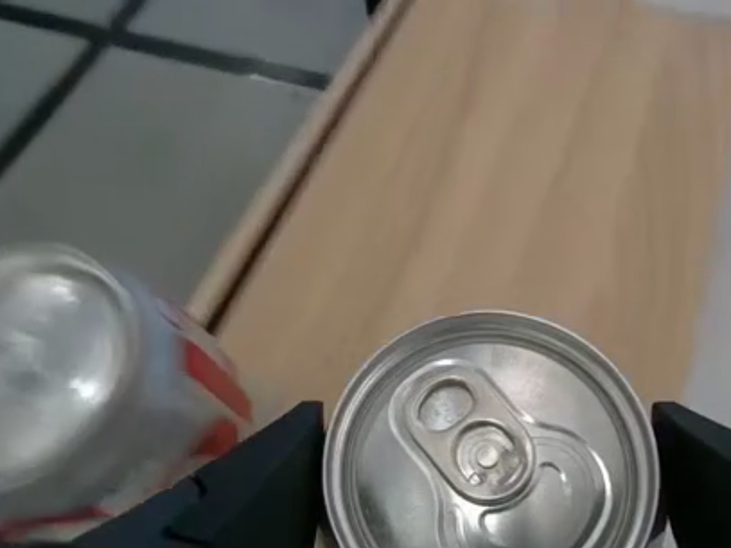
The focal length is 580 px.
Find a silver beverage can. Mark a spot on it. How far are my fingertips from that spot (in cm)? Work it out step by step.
Where the fingertips would meet: pixel (490, 432), depth ≈ 11.0 cm
Silver beverage can: pixel (493, 532), depth ≈ 9.3 cm
Ahead = object depth - fingertip depth = 9.3 - 11.0 = -1.7 cm
Right of the fingertips ≈ -0.1 cm
Down from the fingertips ≈ 1.3 cm
Total distance = sqrt(ahead^2 + right^2 + down^2) = sqrt((-1.7)^2 + (-0.1)^2 + 1.3^2) = 2.1 cm
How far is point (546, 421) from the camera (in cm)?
10.0
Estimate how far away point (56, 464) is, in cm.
11.7
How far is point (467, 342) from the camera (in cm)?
10.6
